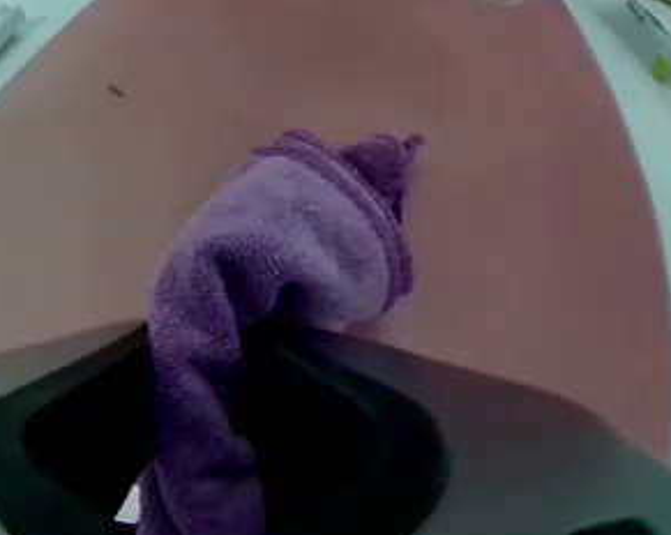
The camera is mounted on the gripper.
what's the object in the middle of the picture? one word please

cloth

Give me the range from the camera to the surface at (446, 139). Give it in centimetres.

17

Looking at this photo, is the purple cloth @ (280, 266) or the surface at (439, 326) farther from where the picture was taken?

surface at (439, 326)

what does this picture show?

a purple cloth held by a dark gripper over a pinkish-brown surface, with bits of a white area at the top corners.

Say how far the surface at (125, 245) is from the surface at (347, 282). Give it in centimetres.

10

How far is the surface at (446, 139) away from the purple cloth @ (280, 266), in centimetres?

12

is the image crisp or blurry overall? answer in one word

blurry

